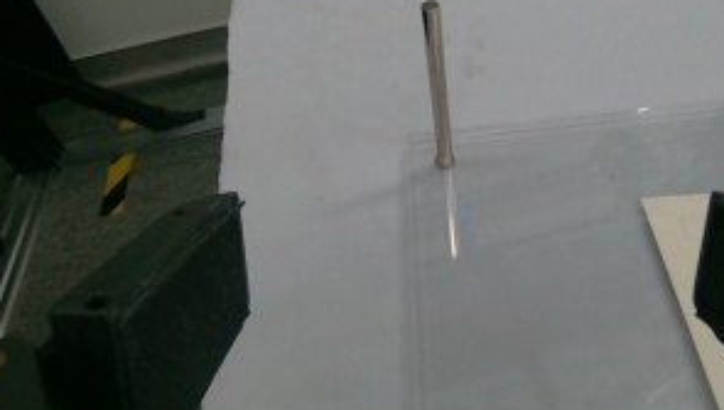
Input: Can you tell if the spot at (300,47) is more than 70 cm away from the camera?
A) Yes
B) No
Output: B) No
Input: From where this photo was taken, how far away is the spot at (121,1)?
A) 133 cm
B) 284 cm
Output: A) 133 cm
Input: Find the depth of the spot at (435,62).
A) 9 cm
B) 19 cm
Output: B) 19 cm
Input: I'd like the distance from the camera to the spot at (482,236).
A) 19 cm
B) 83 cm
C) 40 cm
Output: A) 19 cm
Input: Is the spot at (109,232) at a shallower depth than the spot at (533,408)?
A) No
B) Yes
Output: A) No
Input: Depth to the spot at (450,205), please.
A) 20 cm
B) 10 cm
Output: A) 20 cm
